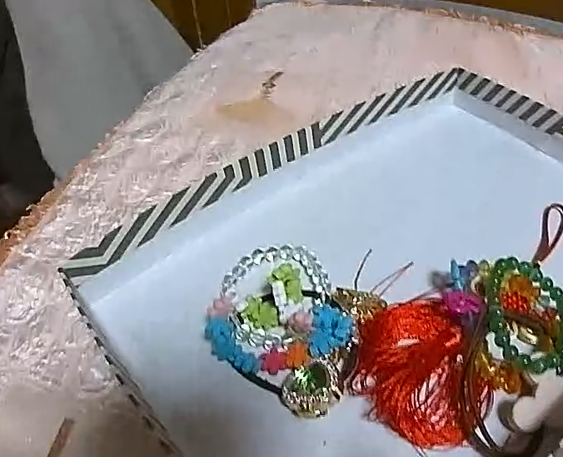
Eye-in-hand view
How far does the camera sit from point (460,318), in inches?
8.9 in

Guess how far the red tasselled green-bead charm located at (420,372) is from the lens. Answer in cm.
21.1 cm

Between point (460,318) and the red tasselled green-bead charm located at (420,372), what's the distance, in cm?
3.5 cm

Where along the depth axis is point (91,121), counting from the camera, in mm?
860 mm

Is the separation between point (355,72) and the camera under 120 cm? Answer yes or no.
yes

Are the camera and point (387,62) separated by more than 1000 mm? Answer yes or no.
no

